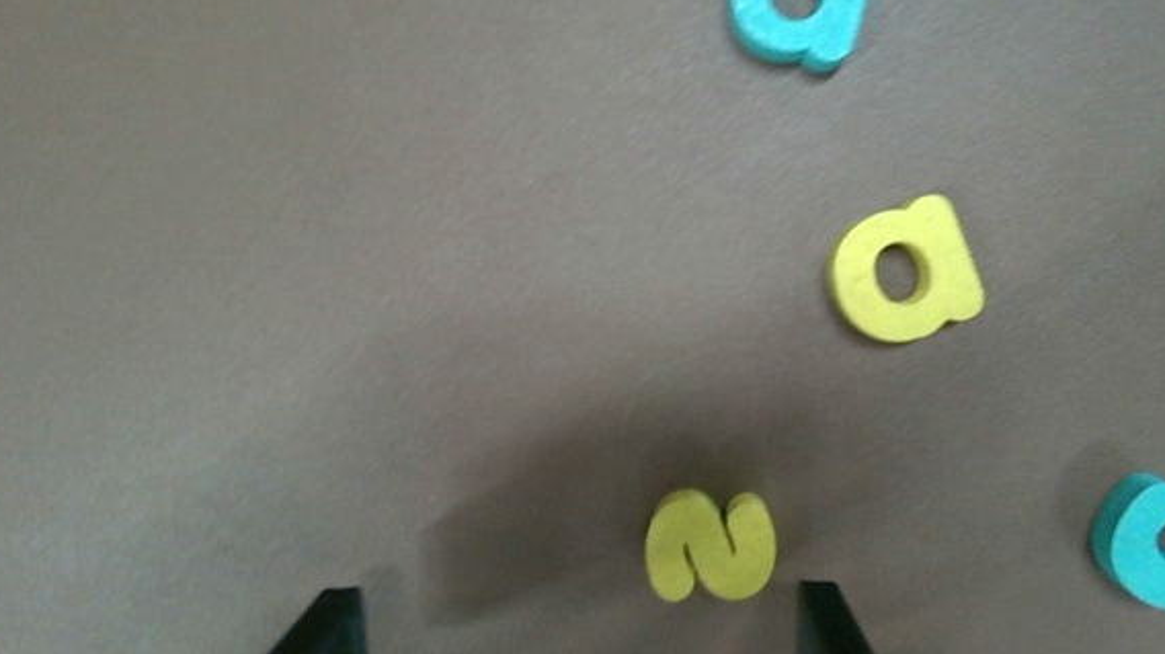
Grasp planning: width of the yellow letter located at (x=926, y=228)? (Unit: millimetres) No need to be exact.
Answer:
Just about 26 mm.
